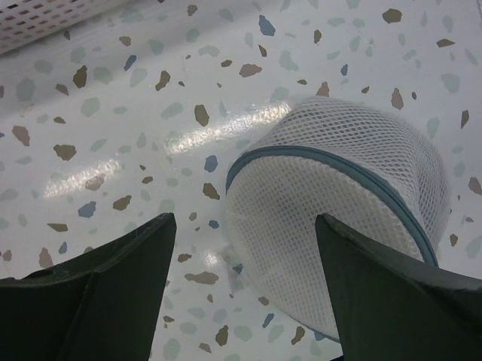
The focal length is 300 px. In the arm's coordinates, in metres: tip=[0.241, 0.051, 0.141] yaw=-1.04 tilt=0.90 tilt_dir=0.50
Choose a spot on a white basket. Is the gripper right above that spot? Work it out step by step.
White basket: pixel (27, 20)
Where the gripper would land: (241, 210)
Error right in the picture ≈ -0.157 m
Error up in the picture ≈ 0.141 m
Picture right, in the arm's axes = (cos(yaw), sin(yaw)) = (cos(-1.04), sin(-1.04)) = (0.506, -0.862)
Picture up, in the arm's axes = (-sin(yaw), cos(yaw)) = (0.862, 0.506)
Move = error right × picture right + error up × picture up = -0.157 × (0.506, -0.862) + 0.141 × (0.862, 0.506) = (0.042, 0.207) m
Goal = tip + move = (0.241, 0.051) + (0.042, 0.207) = (0.283, 0.258) m
Distance to move = √(0.042² + 0.207²) = 0.211 m
Lined up (within 0.02 m)? 0.211 ≥ 0.02, so no
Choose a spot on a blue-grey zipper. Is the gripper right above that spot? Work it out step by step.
Blue-grey zipper: pixel (367, 178)
Where the gripper would land: (241, 210)
Error right in the picture ≈ 0.066 m
Error up in the picture ≈ 0.022 m
Picture right, in the arm's axes = (cos(yaw), sin(yaw)) = (cos(-1.04), sin(-1.04)) = (0.506, -0.862)
Picture up, in the arm's axes = (-sin(yaw), cos(yaw)) = (0.862, 0.506)
Move = error right × picture right + error up × picture up = 0.066 × (0.506, -0.862) + 0.022 × (0.862, 0.506) = (0.052, -0.046) m
Goal = tip + move = (0.241, 0.051) + (0.052, -0.046) = (0.293, 0.005) m
Distance to move = √(0.052² + (-0.046)²) = 0.069 m
Lined up (within 0.02 m)? 0.069 ≥ 0.02, so no
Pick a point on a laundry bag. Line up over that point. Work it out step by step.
Laundry bag: pixel (343, 159)
Where the gripper would land: (241, 210)
Error right in the picture ≈ 0.055 m
Error up in the picture ≈ 0.033 m
Picture right, in the arm's axes = (cos(yaw), sin(yaw)) = (cos(-1.04), sin(-1.04)) = (0.506, -0.862)
Picture up, in the arm's axes = (-sin(yaw), cos(yaw)) = (0.862, 0.506)
Move = error right × picture right + error up × picture up = 0.055 × (0.506, -0.862) + 0.033 × (0.862, 0.506) = (0.056, -0.031) m
Goal = tip + move = (0.241, 0.051) + (0.056, -0.031) = (0.297, 0.020) m
Distance to move = √(0.056² + (-0.031)²) = 0.064 m
Lined up to begin with (within 0.02 m)? 0.064 ≥ 0.02, so no
